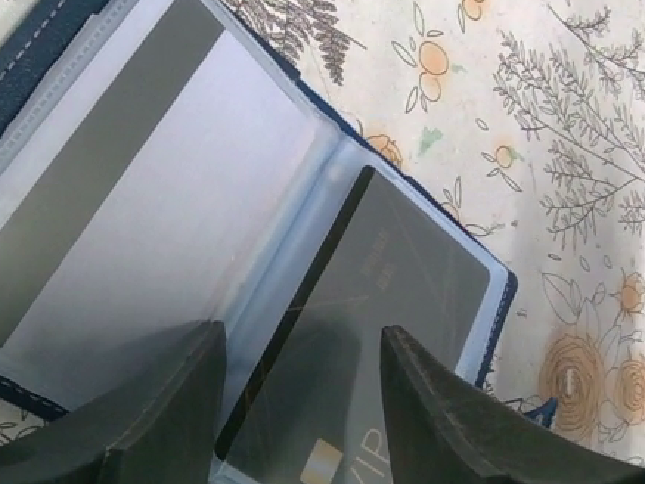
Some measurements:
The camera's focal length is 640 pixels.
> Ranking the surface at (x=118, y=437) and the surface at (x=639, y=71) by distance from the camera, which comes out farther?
the surface at (x=639, y=71)
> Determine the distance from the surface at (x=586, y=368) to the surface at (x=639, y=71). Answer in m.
~0.135 m
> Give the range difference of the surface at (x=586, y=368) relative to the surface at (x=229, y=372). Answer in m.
~0.094 m
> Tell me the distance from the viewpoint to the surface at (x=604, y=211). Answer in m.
~0.254 m
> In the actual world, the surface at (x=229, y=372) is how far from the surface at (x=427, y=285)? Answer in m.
~0.062 m
